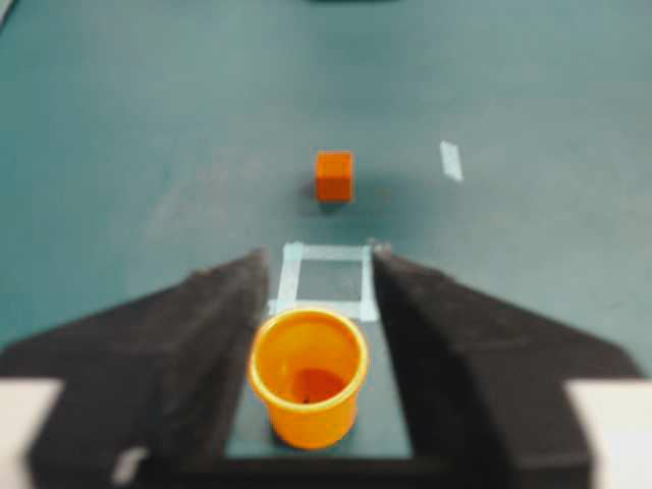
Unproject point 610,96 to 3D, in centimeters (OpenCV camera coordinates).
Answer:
(24.2, -11.7, 52.7)

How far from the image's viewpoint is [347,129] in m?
0.516

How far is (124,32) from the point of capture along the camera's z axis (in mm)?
649

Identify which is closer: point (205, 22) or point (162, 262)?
point (162, 262)

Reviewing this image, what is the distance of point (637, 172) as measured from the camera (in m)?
0.458

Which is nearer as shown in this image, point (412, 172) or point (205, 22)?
point (412, 172)

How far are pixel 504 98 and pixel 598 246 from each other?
6.83 inches

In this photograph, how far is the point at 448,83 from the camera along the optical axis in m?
0.553

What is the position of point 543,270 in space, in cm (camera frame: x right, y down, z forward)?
(14.1, 1.9, 39.9)

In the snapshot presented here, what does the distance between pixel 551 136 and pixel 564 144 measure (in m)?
0.013

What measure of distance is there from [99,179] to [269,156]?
12.8 cm

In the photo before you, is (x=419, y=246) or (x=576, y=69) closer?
(x=419, y=246)

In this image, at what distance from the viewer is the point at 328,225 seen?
43.9 centimetres

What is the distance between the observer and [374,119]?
52.5 cm

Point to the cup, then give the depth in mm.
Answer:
(308, 376), 357 mm

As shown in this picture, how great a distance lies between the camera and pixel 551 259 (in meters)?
0.406

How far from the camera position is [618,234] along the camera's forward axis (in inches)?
16.41

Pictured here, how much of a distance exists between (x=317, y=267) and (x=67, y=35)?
0.413m
